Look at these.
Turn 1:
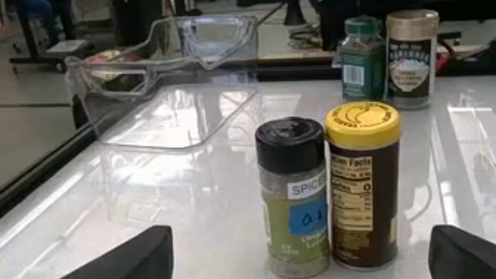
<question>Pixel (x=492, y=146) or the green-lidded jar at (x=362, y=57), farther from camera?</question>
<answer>green-lidded jar at (x=362, y=57)</answer>
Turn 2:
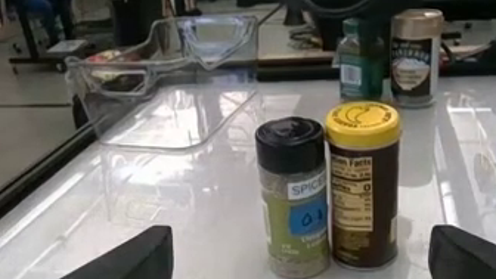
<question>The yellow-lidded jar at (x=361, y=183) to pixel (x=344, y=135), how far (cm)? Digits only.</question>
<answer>4</answer>
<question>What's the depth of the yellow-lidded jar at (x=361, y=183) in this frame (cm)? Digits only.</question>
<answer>30</answer>
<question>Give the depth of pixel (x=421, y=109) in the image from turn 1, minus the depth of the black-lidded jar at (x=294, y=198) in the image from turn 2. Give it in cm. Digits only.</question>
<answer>28</answer>
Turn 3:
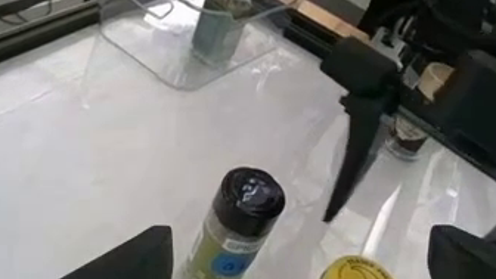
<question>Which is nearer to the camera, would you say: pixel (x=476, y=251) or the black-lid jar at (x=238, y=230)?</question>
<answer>pixel (x=476, y=251)</answer>
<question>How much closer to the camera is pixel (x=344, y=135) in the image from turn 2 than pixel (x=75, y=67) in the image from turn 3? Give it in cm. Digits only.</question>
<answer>22</answer>
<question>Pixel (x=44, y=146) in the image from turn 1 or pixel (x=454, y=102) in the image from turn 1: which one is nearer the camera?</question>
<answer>pixel (x=454, y=102) in the image from turn 1</answer>
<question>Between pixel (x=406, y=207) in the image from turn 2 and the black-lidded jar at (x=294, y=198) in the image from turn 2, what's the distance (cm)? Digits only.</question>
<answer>14</answer>
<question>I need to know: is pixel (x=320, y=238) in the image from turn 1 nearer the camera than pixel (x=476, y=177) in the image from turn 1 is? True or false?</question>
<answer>true</answer>
